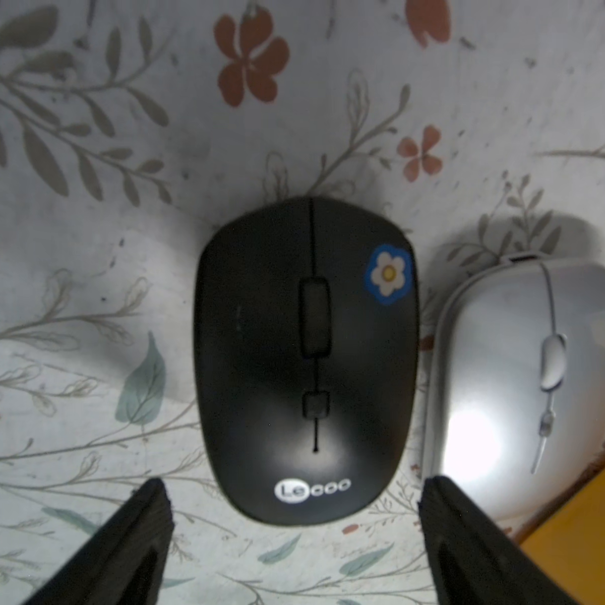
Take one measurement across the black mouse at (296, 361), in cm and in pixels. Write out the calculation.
Actual size ≈ 5.5 cm
Opposite edges: (194, 361), (416, 361)
Size in the image = 416 − 194 = 222 px
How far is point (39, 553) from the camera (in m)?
0.137
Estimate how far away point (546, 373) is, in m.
0.092
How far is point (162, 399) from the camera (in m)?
0.109
